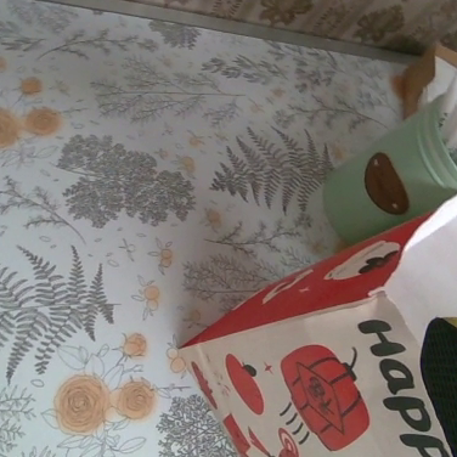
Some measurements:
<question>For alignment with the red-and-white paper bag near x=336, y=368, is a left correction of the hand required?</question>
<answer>No.</answer>
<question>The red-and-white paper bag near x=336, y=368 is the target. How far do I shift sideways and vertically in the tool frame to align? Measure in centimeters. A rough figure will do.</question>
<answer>6 centimeters right, 9 centimeters down.</answer>
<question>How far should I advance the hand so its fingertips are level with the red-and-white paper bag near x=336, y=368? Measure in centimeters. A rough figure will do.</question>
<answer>7 centimeters.</answer>
